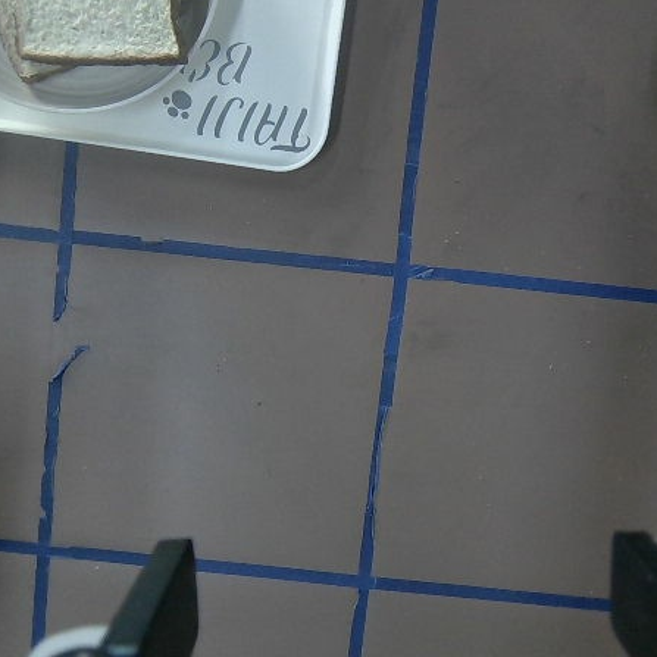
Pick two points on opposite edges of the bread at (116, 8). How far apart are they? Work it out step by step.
Actual span ~ 9.8 cm
Endpoints: (18, 8), (177, 8)
Apparent span = 177 - 18 = 159 px
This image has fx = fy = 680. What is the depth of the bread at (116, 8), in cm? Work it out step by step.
Depth = focal length * actual span / apparent span = 680 * 9.8 / 159 = 41.9 cm
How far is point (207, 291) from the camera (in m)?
0.490
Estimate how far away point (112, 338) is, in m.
0.490
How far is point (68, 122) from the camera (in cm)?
47.9
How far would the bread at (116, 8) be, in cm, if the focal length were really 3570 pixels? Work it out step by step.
Depth = focal length * actual span / apparent span = 3570 * 9.8 / 159 = 220.0 cm
